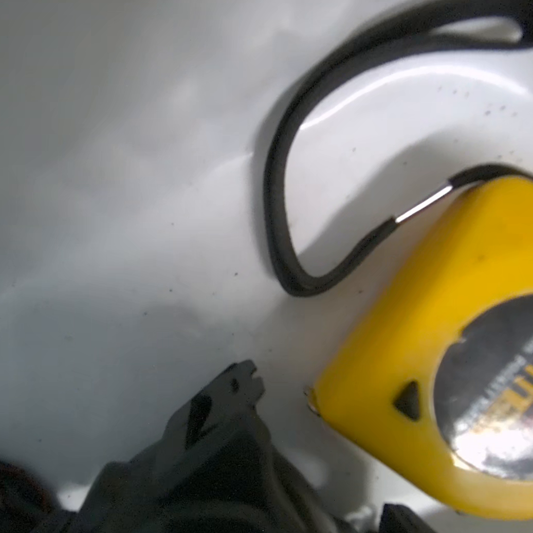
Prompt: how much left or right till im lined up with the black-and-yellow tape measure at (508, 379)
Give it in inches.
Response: right 2.0 inches

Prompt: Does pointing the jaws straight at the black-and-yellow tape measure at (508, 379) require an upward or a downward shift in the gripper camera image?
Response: up

